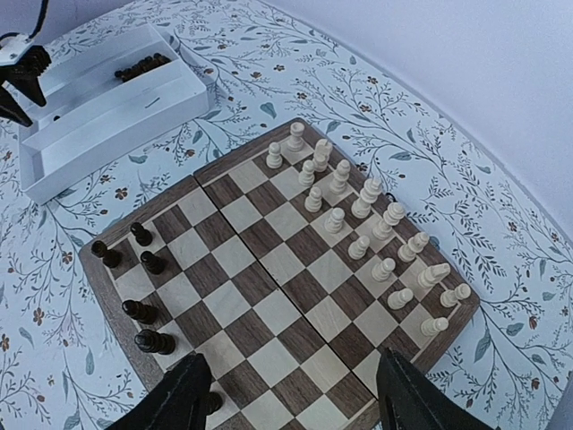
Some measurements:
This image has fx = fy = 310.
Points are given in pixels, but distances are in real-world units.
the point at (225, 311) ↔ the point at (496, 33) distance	45.8 cm
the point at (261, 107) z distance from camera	38.6 cm
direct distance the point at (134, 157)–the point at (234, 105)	14.6 cm
